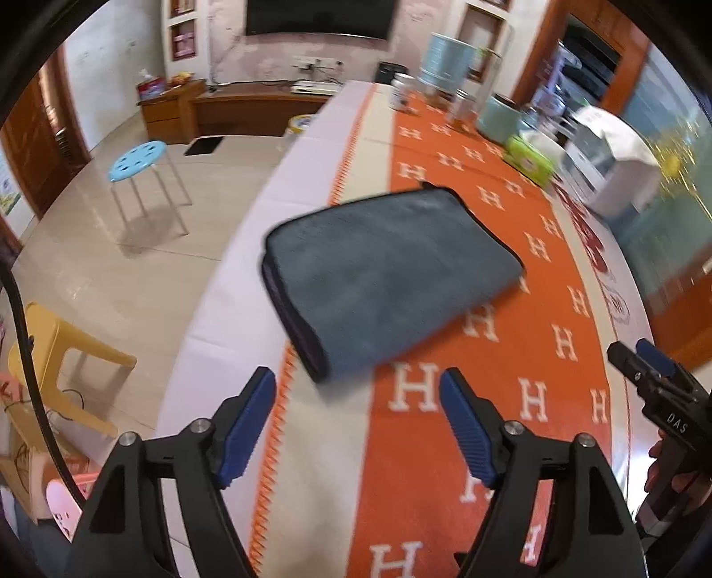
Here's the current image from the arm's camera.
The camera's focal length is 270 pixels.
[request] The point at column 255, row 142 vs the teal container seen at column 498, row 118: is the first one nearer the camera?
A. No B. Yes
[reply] A
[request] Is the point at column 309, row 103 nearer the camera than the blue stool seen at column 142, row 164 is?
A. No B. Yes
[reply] A
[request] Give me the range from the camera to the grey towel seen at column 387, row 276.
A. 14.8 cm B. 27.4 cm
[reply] B
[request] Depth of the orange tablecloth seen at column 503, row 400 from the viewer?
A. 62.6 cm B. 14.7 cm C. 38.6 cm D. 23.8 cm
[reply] D
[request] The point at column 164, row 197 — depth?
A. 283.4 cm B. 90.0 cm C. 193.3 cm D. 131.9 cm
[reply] D
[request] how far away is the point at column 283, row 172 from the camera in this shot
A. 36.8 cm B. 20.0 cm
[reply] A
